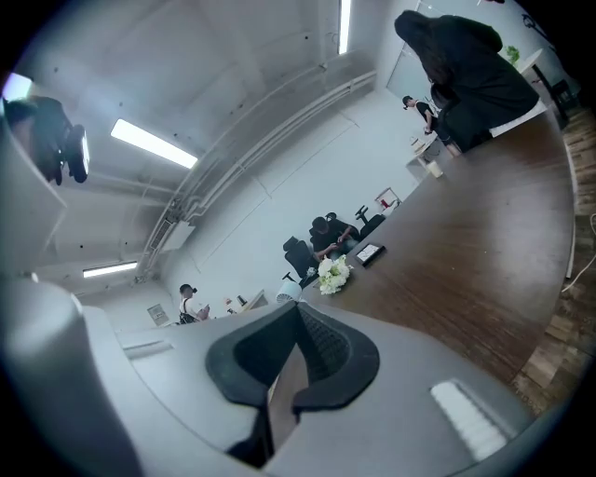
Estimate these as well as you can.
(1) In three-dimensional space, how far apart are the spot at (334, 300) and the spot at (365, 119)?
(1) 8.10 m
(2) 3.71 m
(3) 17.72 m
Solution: (2)
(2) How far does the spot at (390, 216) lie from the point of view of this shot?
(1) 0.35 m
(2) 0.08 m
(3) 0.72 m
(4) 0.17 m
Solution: (3)
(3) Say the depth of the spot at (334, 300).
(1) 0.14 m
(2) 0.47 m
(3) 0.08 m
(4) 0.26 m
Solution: (2)
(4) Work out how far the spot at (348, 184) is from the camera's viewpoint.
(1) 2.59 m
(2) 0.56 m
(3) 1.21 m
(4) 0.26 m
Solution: (1)
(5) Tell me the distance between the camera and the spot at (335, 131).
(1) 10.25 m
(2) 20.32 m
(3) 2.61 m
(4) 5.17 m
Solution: (3)
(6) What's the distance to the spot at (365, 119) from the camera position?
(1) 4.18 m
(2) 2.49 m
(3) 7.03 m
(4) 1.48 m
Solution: (2)
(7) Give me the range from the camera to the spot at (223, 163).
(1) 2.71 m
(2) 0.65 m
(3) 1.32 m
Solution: (1)
